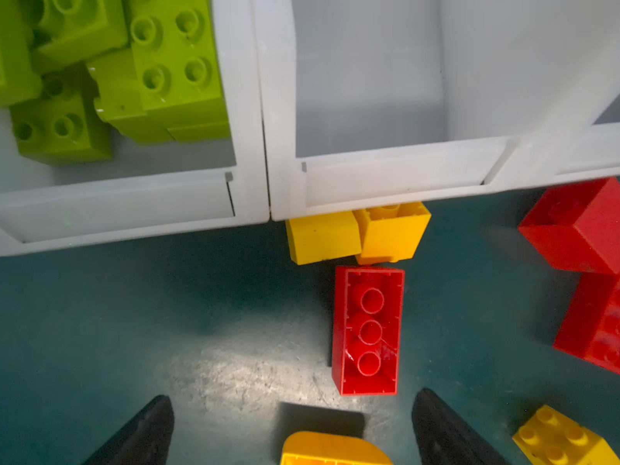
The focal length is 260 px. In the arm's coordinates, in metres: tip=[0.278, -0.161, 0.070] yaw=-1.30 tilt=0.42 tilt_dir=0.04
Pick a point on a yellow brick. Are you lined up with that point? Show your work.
Yellow brick: pixel (333, 448)
Spot straight below the gripper: (274, 340)
Error right in the image ~ 0.033 m
Error up in the image ~ -0.054 m
Image right, in the arm's axes = (cos(yaw), sin(yaw)) = (cos(-1.30), sin(-1.30)) = (0.267, -0.964)
Image up, in the arm's axes = (-sin(yaw), cos(yaw)) = (0.964, 0.267)
Move = error right * image right + error up * image up = 0.033 * (0.267, -0.964) + (-0.054) * (0.964, 0.267) = (-0.043, -0.046) m
New position = tip + move = (0.278, -0.161) + (-0.043, -0.046) = (0.235, -0.207) m
Length of the move = sqrt((-0.043)**2 + (-0.046)**2) = 0.063 m
Lined up (within 0.02 m)? 0.063 >= 0.02, so no
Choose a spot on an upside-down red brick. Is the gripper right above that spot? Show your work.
Upside-down red brick: pixel (368, 329)
Spot straight below the gripper: (274, 340)
Error right in the image ~ 0.051 m
Error up in the image ~ 0.011 m
Image right, in the arm's axes = (cos(yaw), sin(yaw)) = (cos(-1.30), sin(-1.30)) = (0.267, -0.964)
Image up, in the arm's axes = (-sin(yaw), cos(yaw)) = (0.964, 0.267)
Move = error right * image right + error up * image up = 0.051 * (0.267, -0.964) + 0.011 * (0.964, 0.267) = (0.024, -0.046) m
New position = tip + move = (0.278, -0.161) + (0.024, -0.046) = (0.302, -0.207) m
Length of the move = sqrt(0.024**2 + (-0.046)**2) = 0.052 m
Lined up (within 0.02 m)? 0.052 >= 0.02, so no
